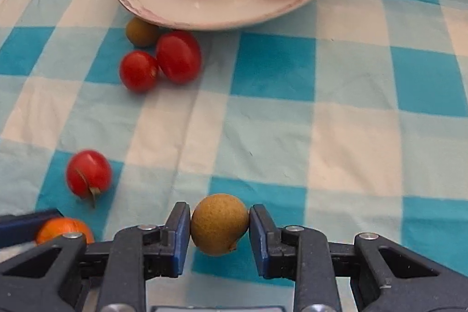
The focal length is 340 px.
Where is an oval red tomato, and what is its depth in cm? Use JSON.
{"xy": [177, 50], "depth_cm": 21.6}
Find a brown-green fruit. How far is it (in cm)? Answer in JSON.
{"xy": [220, 218], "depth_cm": 13.1}
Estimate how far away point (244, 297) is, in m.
0.162
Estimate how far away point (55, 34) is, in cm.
27.1
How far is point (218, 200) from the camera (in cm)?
13.7
